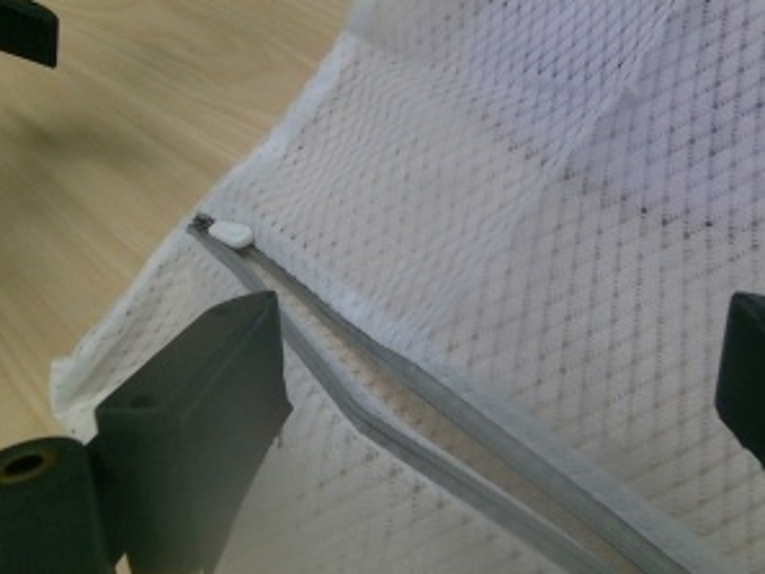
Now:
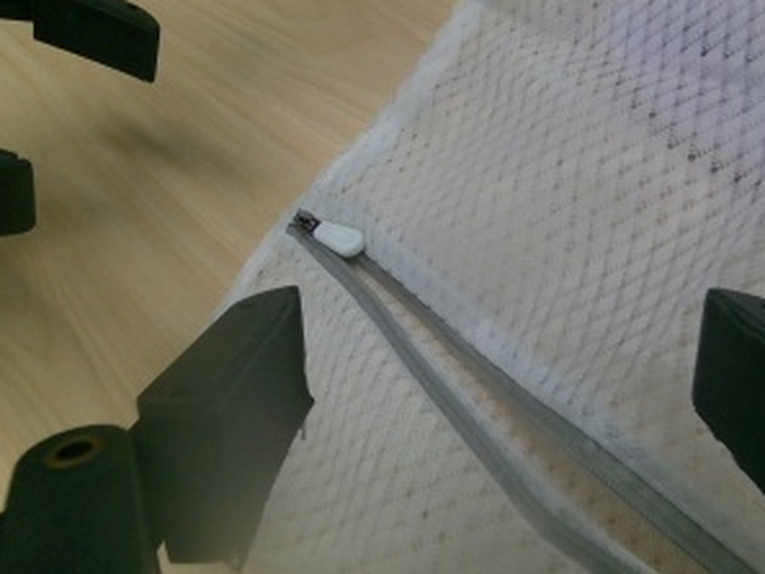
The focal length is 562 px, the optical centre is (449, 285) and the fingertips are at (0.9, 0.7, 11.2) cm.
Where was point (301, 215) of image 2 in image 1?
[200, 217]
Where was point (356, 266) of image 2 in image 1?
[246, 257]
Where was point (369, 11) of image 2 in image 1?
[269, 47]
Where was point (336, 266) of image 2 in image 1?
[227, 257]
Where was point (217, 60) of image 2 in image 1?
[127, 87]
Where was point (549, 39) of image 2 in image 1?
[412, 65]
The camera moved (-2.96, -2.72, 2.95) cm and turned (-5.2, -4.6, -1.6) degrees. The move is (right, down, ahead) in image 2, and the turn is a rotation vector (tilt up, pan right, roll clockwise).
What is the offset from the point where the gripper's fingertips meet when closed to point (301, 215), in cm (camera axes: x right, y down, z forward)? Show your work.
Same point in image 1: (200, 217)
Lens distortion: small
Corrected for the turn = (200, 217) rotated by (5.2, 4.6, 1.6) degrees = (252, 161)
Parallax in y = 161 - 215 = -54 px
Pixels from centre = 161 - 285 = -124 px
Depth = (focal length * move down - pixels from centre * move ahead) / parallax = (562 * (-2.72) - (-124) * 2.95) / (-54) = (-1528.64 - (-365.8)) / (-54) = -1162.84 / (-54) = 21.5 cm
Right of the camera = (x - centre x) * depth / focal length = (301 - 449) * 21.5 / 562 = -5.7 cm
Down from the camera = (y - centre y) * depth / focal length = (215 - 285) * 21.5 / 562 = -2.7 cm
Offset = (right, down, depth) - fingertips = (-5.7, -2.7, 21.5) - (0.9, 0.7, 11.2) = (-6.6, -3.4, 10.3) cm
Between the fingers? no
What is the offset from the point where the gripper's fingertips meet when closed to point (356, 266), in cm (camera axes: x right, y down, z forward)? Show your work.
Same point in image 1: (246, 257)
Lens distortion: small
Corrected for the turn = (246, 257) rotated by (5.2, 4.6, 1.6) degrees = (296, 202)
Parallax in y = 202 - 266 = -64 px
Pixels from centre = 202 - 285 = -83 px
Depth = (focal length * move down - pixels from centre * move ahead) / parallax = (562 * (-2.72) - (-83) * 2.95) / (-64) = (-1528.64 - (-244.85)) / (-64) = -1283.79 / (-64) = 20.1 cm
Right of the camera = (x - centre x) * depth / focal length = (356 - 449) * 20.1 / 562 = -3.3 cm
Down from the camera = (y - centre y) * depth / focal length = (266 - 285) * 20.1 / 562 = -0.7 cm
Offset = (right, down, depth) - fingertips = (-3.3, -0.7, 20.1) - (0.9, 0.7, 11.2) = (-4.2, -1.4, 8.9) cm
Between the fingers? no
